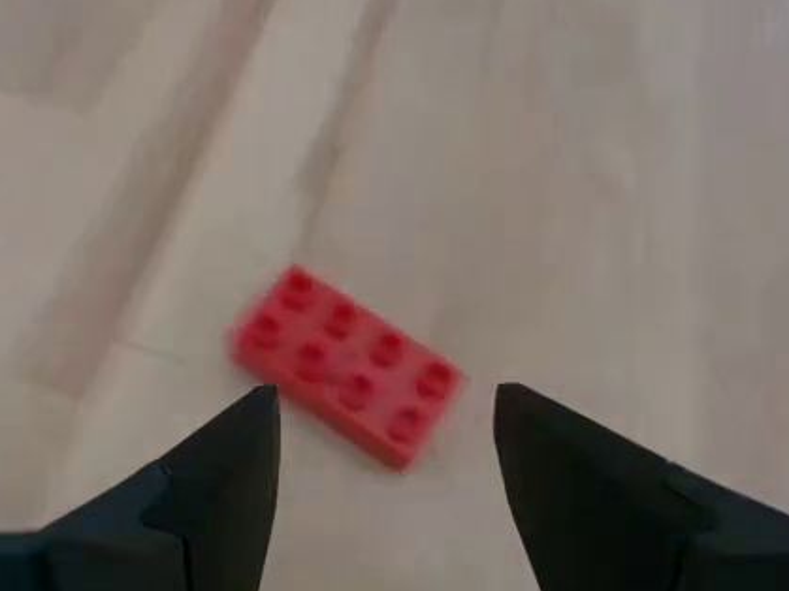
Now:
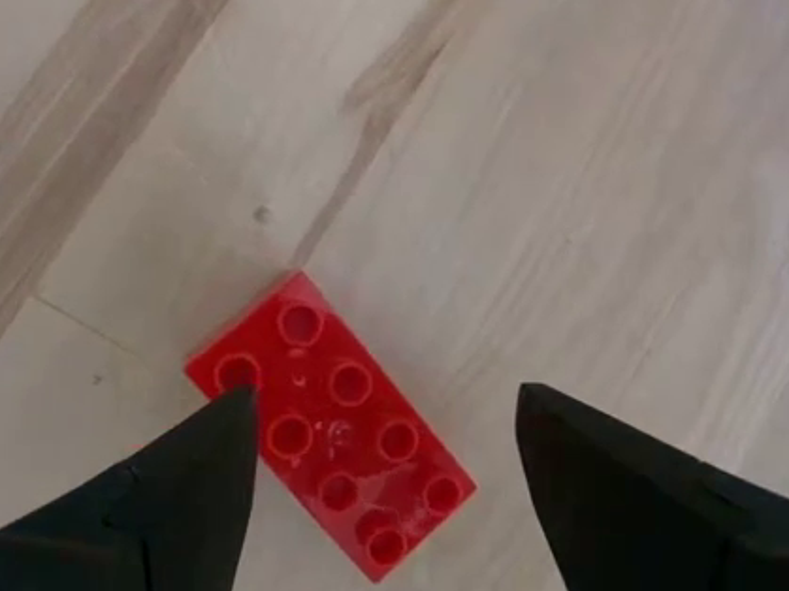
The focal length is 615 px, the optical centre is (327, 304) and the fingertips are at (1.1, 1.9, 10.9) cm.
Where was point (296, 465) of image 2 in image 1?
[323, 383]
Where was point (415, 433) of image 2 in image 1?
[406, 345]
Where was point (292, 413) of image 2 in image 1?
[311, 348]
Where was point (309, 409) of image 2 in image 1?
[322, 343]
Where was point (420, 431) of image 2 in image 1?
[410, 343]
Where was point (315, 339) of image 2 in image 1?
[315, 298]
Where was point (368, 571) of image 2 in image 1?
[399, 454]
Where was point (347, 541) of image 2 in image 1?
[371, 432]
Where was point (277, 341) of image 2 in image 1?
[289, 304]
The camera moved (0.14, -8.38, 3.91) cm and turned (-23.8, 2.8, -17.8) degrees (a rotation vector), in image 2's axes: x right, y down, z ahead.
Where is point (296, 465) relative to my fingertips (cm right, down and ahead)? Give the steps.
Match in image 1: (323, 383)
Lens distortion: small
Corrected for the turn = (323, 383) rotated by (23.8, -2.8, 17.8) degrees = (308, 116)
Disparity in y = 116 - 465 = -349 px
Pixels from centre = 116 - 304 = -188 px
Depth = (focal length * move down - pixels from centre * move ahead) / disparity = (615 * (-8.38) - (-188) * 3.91) / (-349) = (-5153.7 - (-735.08)) / (-349) = -4418.62 / (-349) = 12.7 cm
Right of the camera = (x - centre x) * depth / focal length = (296 - 327) * 12.7 / 615 = -0.6 cm
Down from the camera = (y - centre y) * depth / focal length = (465 - 304) * 12.7 / 615 = 3.3 cm
From the fingertips = (right, down, depth) - fingertips = (-0.6, 3.3, 12.7) - (1.1, 1.9, 10.9) = (-1.7, 1.4, 1.8) cm
Would the fingertips close on that exact spot? no
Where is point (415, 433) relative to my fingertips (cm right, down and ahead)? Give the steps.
Match in image 1: (406, 345)
Lens distortion: small
Corrected for the turn = (406, 345) rotated by (23.8, -2.8, 17.8) degrees = (403, 105)
Disparity in y = 105 - 433 = -328 px
Pixels from centre = 105 - 304 = -199 px
Depth = (focal length * move down - pixels from centre * move ahead) / disparity = (615 * (-8.38) - (-199) * 3.91) / (-328) = (-5153.7 - (-778.09)) / (-328) = -4375.61 / (-328) = 13.3 cm
Right of the camera = (x - centre x) * depth / focal length = (415 - 327) * 13.3 / 615 = 1.9 cm
Down from the camera = (y - centre y) * depth / focal length = (433 - 304) * 13.3 / 615 = 2.8 cm
From the fingertips = (right, down, depth) - fingertips = (1.9, 2.8, 13.3) - (1.1, 1.9, 10.9) = (0.8, 0.9, 2.4) cm
Would the fingertips close on that exact spot? no
